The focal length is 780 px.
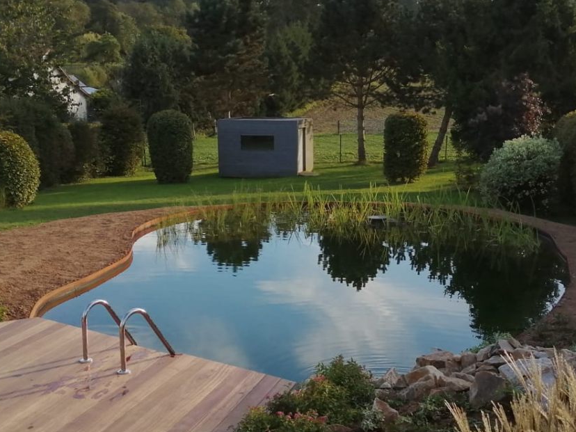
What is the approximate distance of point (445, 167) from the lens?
21447 millimetres

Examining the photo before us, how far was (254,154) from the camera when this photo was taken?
18.9 m

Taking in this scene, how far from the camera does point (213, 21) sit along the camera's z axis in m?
24.4

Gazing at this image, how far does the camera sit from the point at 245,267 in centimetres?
977

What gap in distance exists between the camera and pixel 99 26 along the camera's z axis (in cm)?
4276

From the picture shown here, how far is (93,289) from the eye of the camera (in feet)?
28.1

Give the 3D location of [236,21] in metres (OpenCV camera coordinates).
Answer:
(-1.56, -5.87, 24.46)

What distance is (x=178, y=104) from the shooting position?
960 inches

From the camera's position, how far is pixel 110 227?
11605 millimetres

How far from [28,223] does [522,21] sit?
11384 mm

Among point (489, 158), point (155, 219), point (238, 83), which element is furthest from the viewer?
point (238, 83)

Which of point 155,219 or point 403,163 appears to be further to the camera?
point 403,163

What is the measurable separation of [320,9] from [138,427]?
749 inches

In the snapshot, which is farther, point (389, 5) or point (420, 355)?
point (389, 5)

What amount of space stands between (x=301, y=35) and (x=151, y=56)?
200 inches

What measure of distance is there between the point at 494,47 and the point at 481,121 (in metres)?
2.82

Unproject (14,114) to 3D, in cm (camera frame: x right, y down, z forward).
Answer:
(-572, -211, 1693)

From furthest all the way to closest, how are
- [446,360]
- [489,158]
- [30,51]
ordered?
1. [30,51]
2. [489,158]
3. [446,360]

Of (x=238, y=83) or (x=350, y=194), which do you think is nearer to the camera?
(x=350, y=194)

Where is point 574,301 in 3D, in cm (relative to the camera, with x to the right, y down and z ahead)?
(268, 80, 716)

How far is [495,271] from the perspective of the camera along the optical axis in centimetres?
935

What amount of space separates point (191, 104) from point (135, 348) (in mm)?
20285

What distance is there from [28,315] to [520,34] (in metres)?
13.3
